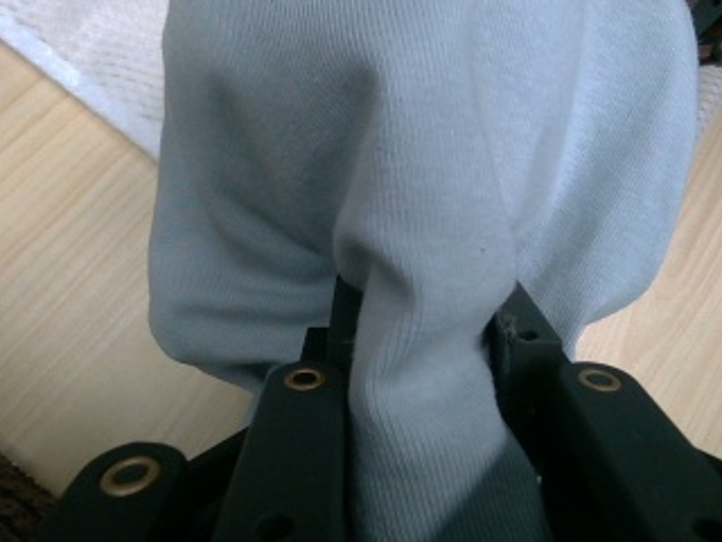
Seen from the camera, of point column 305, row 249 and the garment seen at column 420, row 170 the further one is point column 305, row 249.
